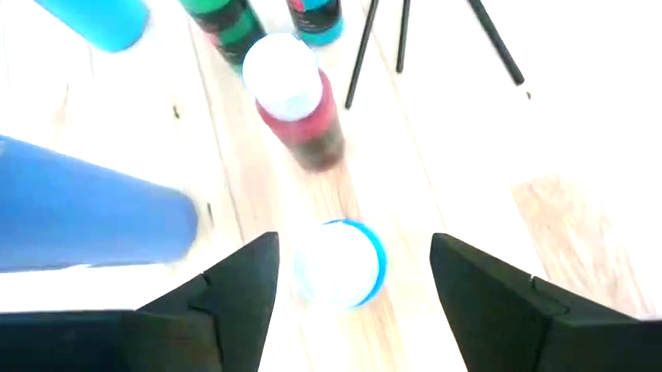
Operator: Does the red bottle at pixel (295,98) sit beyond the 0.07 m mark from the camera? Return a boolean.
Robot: true
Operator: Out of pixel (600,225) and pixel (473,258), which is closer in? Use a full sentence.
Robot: Between pixel (600,225) and pixel (473,258), the lens is nearest to pixel (473,258).
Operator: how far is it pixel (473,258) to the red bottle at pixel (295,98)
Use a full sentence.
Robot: The distance of pixel (473,258) from the red bottle at pixel (295,98) is about 0.08 m.
